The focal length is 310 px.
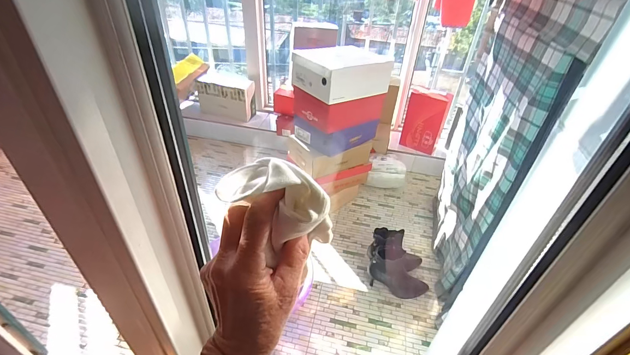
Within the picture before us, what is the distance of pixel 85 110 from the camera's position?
0.695ft

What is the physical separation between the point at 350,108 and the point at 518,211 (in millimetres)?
875

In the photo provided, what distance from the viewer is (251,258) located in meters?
0.218

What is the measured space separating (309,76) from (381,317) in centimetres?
89.2

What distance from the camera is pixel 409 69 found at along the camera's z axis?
5.853 ft

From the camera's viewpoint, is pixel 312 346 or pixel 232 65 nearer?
pixel 312 346

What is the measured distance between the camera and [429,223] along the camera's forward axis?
1515 mm

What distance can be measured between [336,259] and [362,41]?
131.3 cm

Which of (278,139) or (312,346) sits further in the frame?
(278,139)

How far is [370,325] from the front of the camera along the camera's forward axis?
106.1 cm

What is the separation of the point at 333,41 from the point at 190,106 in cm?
104.5

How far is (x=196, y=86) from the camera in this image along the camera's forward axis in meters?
1.936

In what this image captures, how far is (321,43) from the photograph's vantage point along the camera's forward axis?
6.115 feet

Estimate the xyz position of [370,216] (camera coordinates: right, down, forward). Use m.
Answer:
(0.272, 0.190, 1.519)

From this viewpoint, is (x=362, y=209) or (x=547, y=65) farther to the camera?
(x=362, y=209)

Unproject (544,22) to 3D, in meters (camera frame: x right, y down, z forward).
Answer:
(0.553, -0.374, 0.753)

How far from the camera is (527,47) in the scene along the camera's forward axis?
84.2 cm

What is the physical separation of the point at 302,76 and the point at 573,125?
3.247 ft

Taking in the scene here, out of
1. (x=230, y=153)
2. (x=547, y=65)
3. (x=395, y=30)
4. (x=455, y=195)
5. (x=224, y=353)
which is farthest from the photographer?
(x=230, y=153)

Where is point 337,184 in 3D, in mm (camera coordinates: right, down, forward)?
(104, 34, 1435)

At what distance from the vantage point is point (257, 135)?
2.071 metres

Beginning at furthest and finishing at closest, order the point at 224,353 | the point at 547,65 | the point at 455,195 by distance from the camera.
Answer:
the point at 455,195, the point at 547,65, the point at 224,353

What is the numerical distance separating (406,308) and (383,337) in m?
0.155
